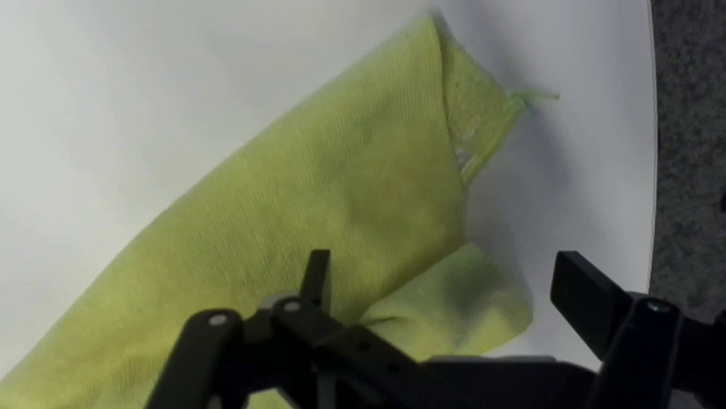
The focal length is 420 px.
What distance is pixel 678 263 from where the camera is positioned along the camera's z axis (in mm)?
1139

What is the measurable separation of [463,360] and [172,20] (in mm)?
177

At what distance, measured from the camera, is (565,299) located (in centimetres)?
15.0

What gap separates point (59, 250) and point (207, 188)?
78mm

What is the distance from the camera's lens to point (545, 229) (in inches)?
8.67

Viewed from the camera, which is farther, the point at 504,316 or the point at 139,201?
the point at 504,316

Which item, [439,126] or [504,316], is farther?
[504,316]

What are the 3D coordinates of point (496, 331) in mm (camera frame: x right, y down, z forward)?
(70, 66, 222)

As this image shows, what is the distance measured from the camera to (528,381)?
0.09m

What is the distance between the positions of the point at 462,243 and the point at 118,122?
17.4cm

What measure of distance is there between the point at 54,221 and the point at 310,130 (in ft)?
0.42

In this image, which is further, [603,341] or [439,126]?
[439,126]

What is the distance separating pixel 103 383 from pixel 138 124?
4.98 inches

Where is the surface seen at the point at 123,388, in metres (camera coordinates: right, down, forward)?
(-0.119, 0.089, 0.204)

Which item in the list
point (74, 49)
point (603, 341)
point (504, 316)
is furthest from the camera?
point (504, 316)

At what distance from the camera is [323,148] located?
0.632ft

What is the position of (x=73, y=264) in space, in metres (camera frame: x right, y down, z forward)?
(-0.140, 0.028, 0.200)

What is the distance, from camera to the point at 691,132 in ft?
3.44

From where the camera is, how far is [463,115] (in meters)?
0.20

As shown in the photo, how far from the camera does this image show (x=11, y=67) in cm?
17.7

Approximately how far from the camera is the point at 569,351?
24.1cm

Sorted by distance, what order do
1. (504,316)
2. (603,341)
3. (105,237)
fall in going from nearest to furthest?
(603,341) < (105,237) < (504,316)

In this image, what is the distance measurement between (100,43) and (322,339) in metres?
0.17
